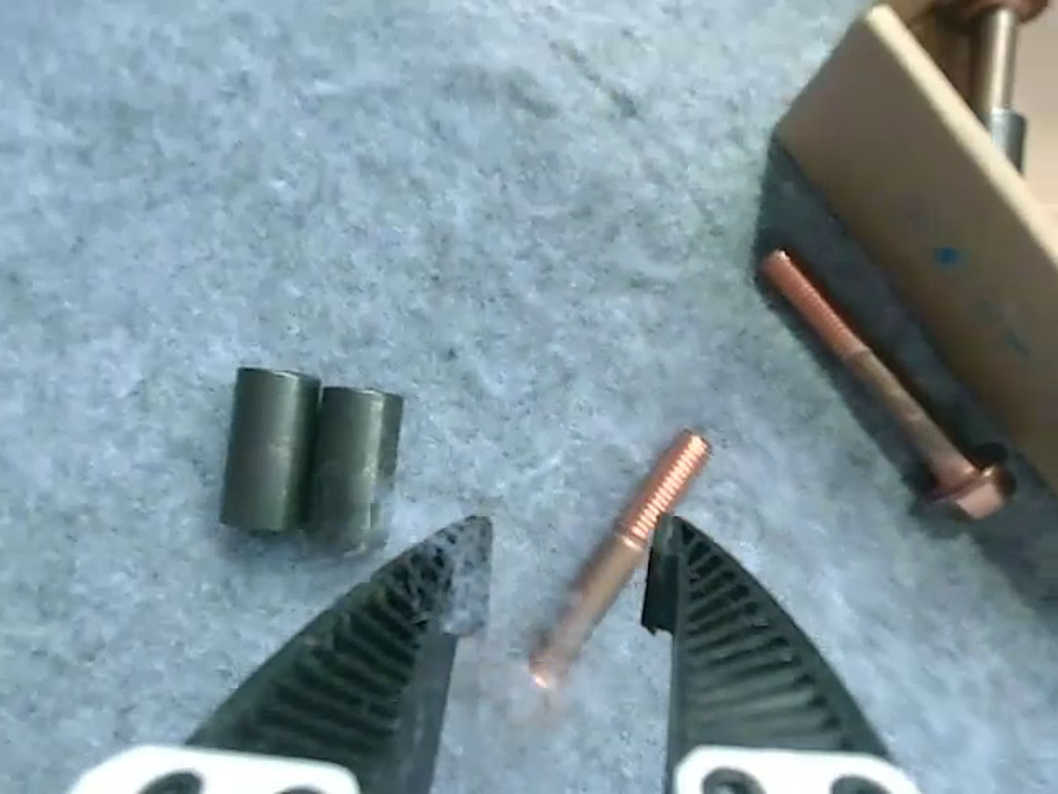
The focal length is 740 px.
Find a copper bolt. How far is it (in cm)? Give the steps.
Pixel: (620, 553)
Opposite edges: (534, 678), (702, 435)
Size in pixels = √((702 - 534)² + (678 - 435)²) = 295 px
True size ≈ 6.6 cm
Depth = focal length × true size / size in pixels = 740 × 6.6 / 295 = 16.6 cm
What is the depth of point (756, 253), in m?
0.181
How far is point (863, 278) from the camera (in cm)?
18.1
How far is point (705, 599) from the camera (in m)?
0.105
